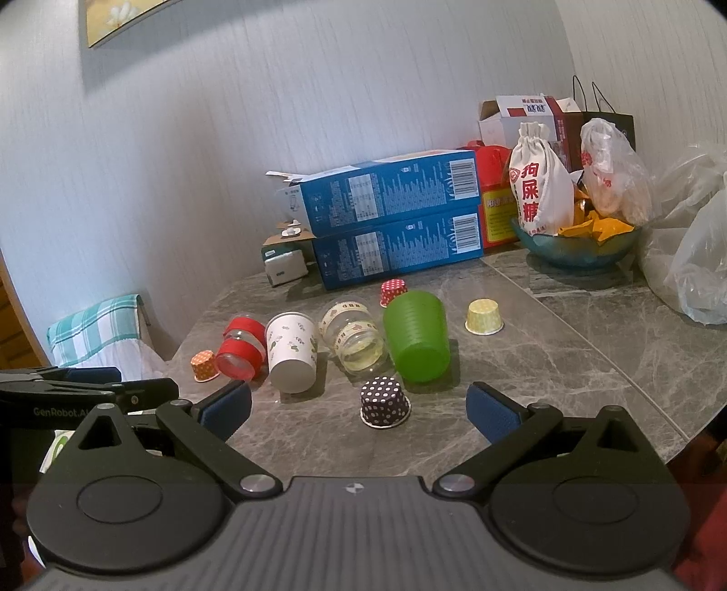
(1) Of the two, the green cup @ <418, 340> and the surface at <88, 391>, which one is farther back?
Solution: green cup @ <418, 340>
(2) Measure how far the green cup @ <418, 340> and the surface at <236, 148> are from each other. Measure in centimeters. Digits only.
Solution: 68.3
(3) Out of the surface at <216, 167> and the polka-dot liner @ <385, 402>, which is closer in?
Solution: polka-dot liner @ <385, 402>
(4) Along the viewing direction, how far away is the surface at <595, 124> (centimeters)? Digits only.
Solution: 36.8
(5) What's the depth to the surface at <461, 403> (centimeters)? Digits only.
Solution: 30.6
